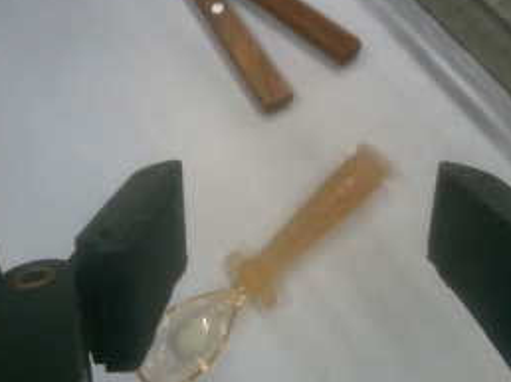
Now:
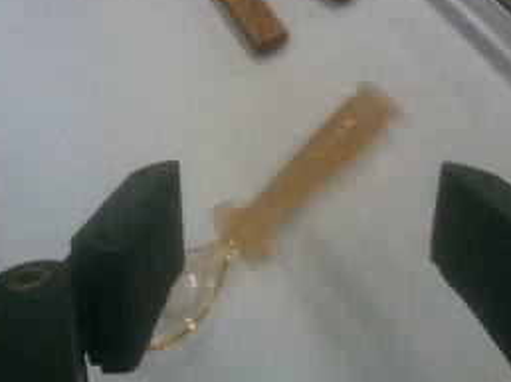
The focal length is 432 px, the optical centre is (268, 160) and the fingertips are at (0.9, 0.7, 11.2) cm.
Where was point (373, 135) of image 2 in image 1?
[370, 191]
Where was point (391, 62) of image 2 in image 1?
[387, 122]
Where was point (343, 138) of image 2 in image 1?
[344, 195]
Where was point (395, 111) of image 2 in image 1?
[390, 169]
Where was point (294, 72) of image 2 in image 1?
[298, 129]
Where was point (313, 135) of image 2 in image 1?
[317, 191]
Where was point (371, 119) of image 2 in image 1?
[369, 177]
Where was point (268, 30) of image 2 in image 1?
[276, 91]
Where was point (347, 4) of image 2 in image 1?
[348, 67]
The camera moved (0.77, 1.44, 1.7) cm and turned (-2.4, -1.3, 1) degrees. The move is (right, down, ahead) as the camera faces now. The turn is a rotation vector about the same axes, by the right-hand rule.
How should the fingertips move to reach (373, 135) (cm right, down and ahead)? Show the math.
In image 1: (370, 191)
Lens distortion: small
With the camera's turn undone = (370, 191) rotated by (2.4, 1.3, -1) degrees = (381, 171)
Parallax in y = 171 - 135 = 36 px
Pixels from centre = 171 - 160 = 11 px
Depth = (focal length × move down - pixels from centre × move ahead) / parallax = (432 × 1.44 - 11 × 1.7) / 36 = (622.08 - 18.7) / 36 = 603.38 / 36 = 16.8 cm
Right of the camera = (x - centre x) × depth / focal length = (373 - 268) × 16.8 / 432 = 4.1 cm
Down from the camera = (y - centre y) × depth / focal length = (135 - 160) × 16.8 / 432 = -1.0 cm
From the fingertips = (right, down, depth) - fingertips = (4.1, -1.0, 16.8) - (0.9, 0.7, 11.2) = (3.2, -1.7, 5.6) cm
If I closed now, would that point be between the fingertips? no
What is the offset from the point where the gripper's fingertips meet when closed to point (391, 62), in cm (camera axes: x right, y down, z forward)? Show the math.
In image 1: (387, 122)
Lens distortion: small
With the camera's turn undone = (387, 122) rotated by (2.4, 1.3, -1) degrees = (397, 101)
Parallax in y = 101 - 62 = 39 px
Pixels from centre = 101 - 160 = -59 px
Depth = (focal length × move down - pixels from centre × move ahead) / parallax = (432 × 1.44 - (-59) × 1.7) / 39 = (622.08 - (-100.3)) / 39 = 722.38 / 39 = 18.5 cm
Right of the camera = (x - centre x) × depth / focal length = (391 - 268) × 18.5 / 432 = 5.3 cm
Down from the camera = (y - centre y) × depth / focal length = (62 - 160) × 18.5 / 432 = -4.2 cm
From the fingertips = (right, down, depth) - fingertips = (5.3, -4.2, 18.5) - (0.9, 0.7, 11.2) = (4.4, -4.9, 7.3) cm
If I closed now, would that point be between the fingertips? no
